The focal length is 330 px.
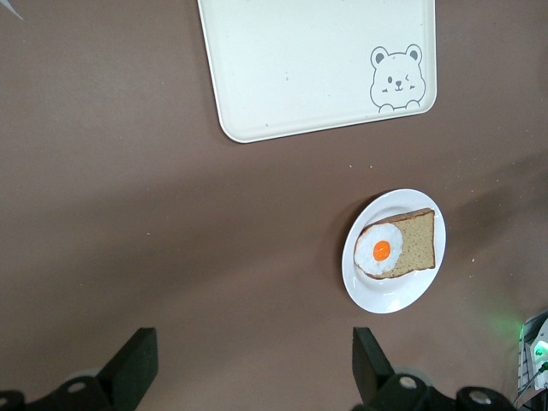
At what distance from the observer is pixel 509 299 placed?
2.569 feet

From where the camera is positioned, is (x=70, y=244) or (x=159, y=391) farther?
(x=159, y=391)

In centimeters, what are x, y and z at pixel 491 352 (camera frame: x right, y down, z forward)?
(52.3, 34.8, 79.9)

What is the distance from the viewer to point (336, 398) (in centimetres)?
62.4

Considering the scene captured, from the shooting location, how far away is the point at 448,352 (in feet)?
2.400

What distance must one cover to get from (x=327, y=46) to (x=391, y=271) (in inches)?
15.05

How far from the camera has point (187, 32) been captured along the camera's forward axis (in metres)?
0.406

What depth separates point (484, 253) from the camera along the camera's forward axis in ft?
2.341

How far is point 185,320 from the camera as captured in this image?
477mm

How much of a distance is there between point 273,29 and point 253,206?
0.803 feet

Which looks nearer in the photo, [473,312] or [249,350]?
[249,350]

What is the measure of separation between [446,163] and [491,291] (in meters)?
0.351

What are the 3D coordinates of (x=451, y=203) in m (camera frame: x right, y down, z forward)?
(0.341, -0.012, 0.644)

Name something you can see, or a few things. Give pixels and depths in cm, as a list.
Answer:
- plate (376, 300): 58.5 cm

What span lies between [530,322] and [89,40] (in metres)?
1.090

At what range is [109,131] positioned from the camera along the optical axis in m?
0.395

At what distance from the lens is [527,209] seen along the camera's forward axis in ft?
2.432

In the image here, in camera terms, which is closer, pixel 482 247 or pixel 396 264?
pixel 396 264
